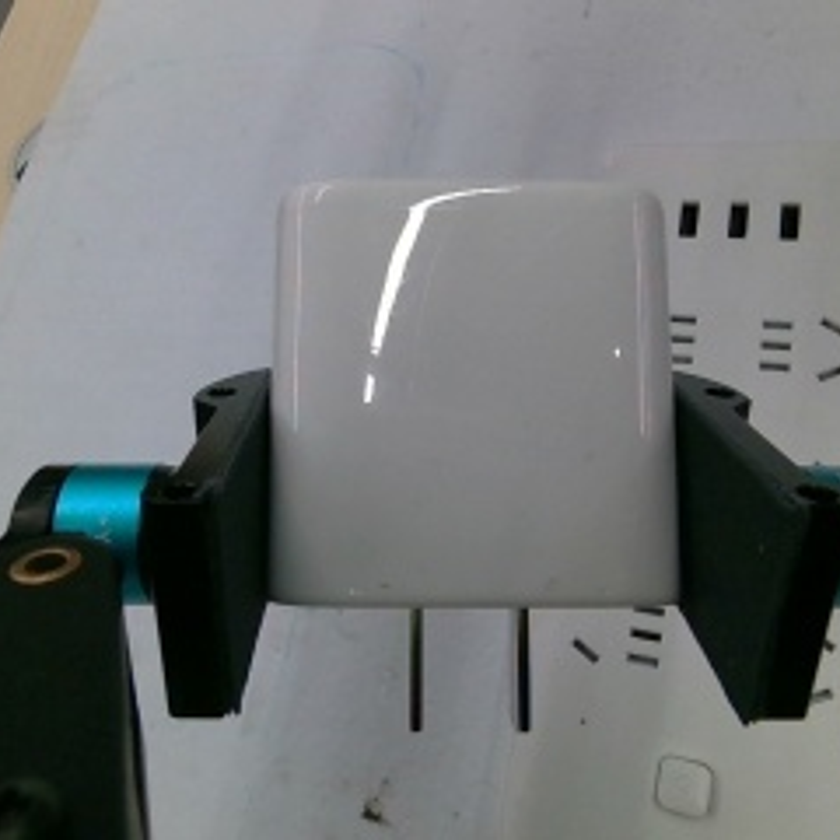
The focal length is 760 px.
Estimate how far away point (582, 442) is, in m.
0.080
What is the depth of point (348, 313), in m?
0.082
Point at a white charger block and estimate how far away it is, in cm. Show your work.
Pixel: (474, 393)
Endpoints: (274, 393), (670, 393)
Apparent size = 670 − 274 = 396 px
Physical size ≈ 4.3 cm
Depth = focal length × physical size ÷ apparent size = 760 × 4.3 ÷ 396 = 8.3 cm
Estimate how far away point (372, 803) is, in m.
0.227
